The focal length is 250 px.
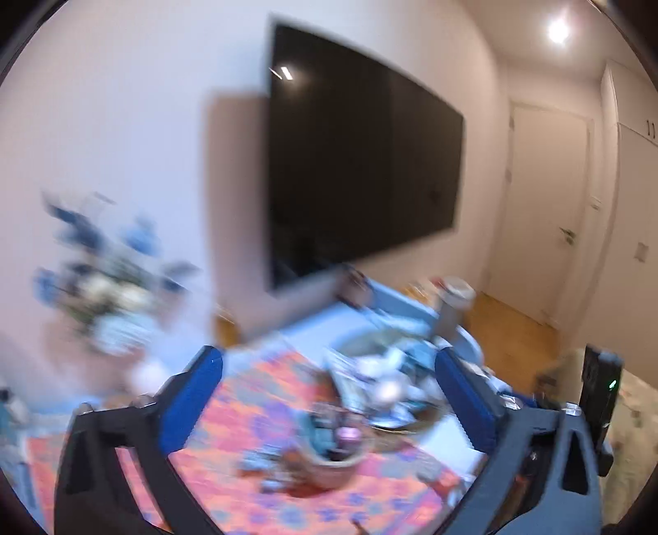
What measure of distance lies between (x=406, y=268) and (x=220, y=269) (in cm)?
84.1

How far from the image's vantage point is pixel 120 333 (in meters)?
0.29

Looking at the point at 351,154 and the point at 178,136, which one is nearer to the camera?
the point at 178,136

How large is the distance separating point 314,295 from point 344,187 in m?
0.35

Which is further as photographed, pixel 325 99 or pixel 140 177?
pixel 325 99

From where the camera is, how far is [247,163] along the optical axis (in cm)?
47.5

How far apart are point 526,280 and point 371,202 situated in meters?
2.20

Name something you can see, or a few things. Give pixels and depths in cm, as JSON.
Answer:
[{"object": "dark wall screen", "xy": [362, 165], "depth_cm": 56.7}]

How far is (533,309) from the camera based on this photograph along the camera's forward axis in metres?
1.83

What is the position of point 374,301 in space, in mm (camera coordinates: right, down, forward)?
(143, 77, 734)

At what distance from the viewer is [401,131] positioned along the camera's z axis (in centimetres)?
61.9

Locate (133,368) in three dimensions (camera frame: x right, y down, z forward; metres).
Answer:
(-0.344, 0.168, 0.332)

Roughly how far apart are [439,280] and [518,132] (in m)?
1.77

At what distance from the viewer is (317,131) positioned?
452 millimetres

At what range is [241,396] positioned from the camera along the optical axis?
443 mm

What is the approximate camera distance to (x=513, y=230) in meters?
1.92

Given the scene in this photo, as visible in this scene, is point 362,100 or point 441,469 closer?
point 441,469

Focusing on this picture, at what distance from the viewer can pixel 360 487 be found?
0.29m
